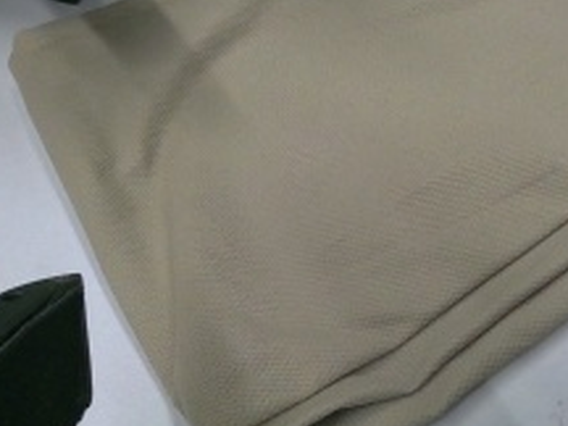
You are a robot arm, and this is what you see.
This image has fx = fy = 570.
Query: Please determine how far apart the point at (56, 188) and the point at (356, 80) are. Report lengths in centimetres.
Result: 10.4 cm.
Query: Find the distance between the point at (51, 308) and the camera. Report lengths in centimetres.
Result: 7.9 cm.
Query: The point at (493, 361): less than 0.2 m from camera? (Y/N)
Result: Y.
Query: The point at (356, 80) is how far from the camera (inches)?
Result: 7.4 in.
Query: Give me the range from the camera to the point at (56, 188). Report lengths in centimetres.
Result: 19.1 cm.
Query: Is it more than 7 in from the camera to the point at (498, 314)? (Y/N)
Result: N.
